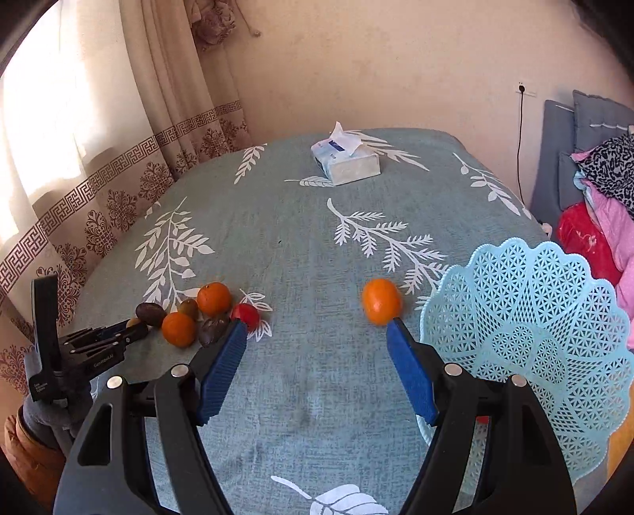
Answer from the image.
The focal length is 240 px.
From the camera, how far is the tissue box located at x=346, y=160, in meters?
0.377
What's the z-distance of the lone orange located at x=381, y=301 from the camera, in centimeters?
19.5
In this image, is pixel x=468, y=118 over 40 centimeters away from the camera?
yep
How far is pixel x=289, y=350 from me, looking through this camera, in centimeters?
21.0
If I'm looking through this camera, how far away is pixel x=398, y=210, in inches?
12.8
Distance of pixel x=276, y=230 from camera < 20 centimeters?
nope
